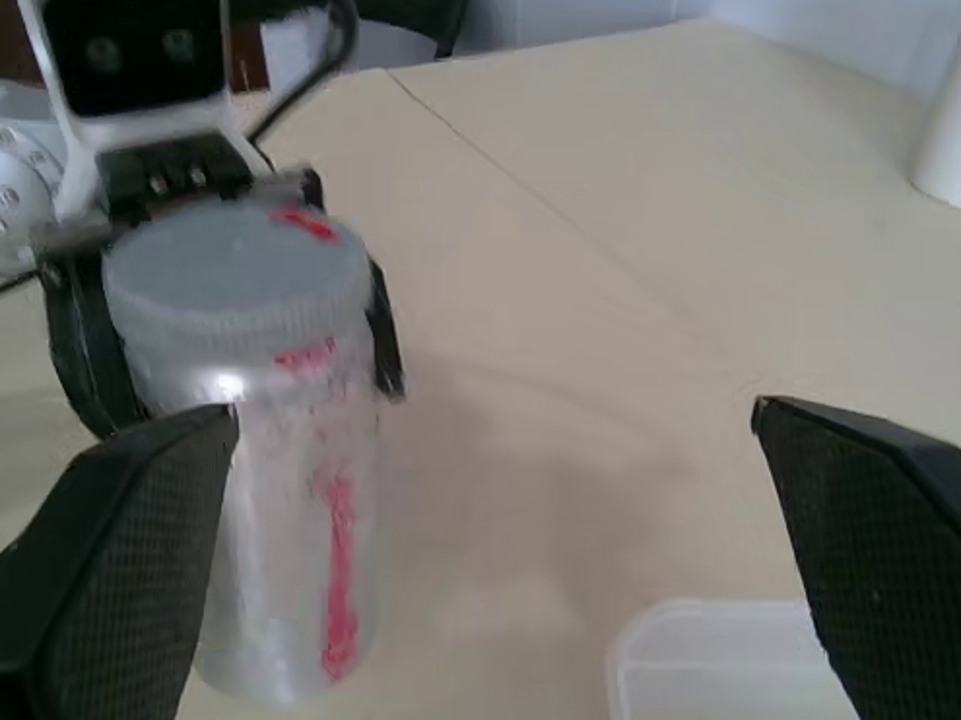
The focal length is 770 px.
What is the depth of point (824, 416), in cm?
8.7
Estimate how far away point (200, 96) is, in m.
0.200
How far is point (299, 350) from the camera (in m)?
0.134
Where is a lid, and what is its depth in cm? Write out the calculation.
Location: (233, 278)
Edges: (103, 276), (369, 276)
Span in pixels = 369 - 103 = 266 px
Physical span ~ 4.8 cm
Depth = focal length * physical span / span in pixels = 770 * 4.8 / 266 = 13.9 cm
